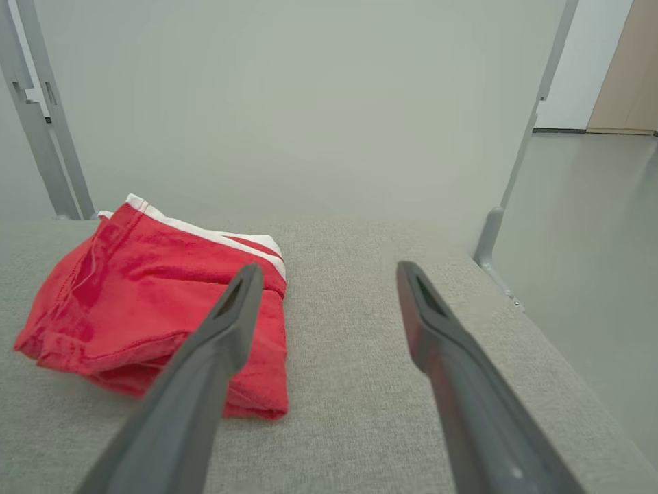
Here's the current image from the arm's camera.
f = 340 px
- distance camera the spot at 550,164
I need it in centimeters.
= 253.7
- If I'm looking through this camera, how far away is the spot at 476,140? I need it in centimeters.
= 78.4
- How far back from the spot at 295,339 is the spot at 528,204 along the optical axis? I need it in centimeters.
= 160.7
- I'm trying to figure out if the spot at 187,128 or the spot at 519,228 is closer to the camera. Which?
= spot at 187,128
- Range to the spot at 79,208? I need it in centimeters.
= 70.1
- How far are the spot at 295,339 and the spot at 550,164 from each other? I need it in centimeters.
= 289.2
